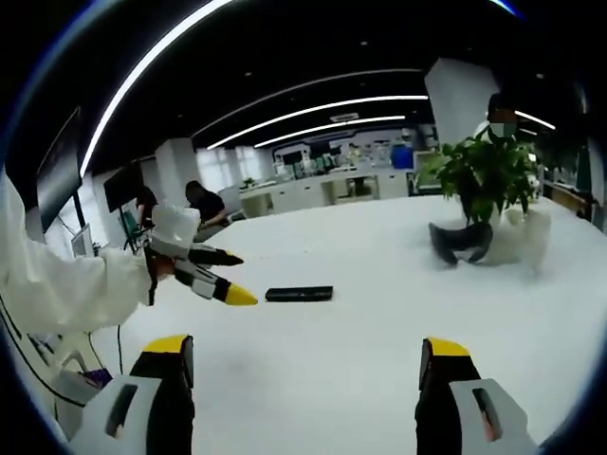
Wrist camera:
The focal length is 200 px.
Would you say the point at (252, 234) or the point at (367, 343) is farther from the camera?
I'd go with the point at (252, 234).

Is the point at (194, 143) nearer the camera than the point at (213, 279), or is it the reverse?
Pretty sure it's the point at (213, 279).

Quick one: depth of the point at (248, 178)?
I'd estimate 4510 millimetres.

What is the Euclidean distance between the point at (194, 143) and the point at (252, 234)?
Approximately 4026 millimetres.

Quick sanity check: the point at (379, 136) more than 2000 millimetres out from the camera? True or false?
true

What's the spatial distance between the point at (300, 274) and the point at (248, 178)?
Looks like 4534 millimetres.

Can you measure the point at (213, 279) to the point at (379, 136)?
The distance is about 4756 millimetres.

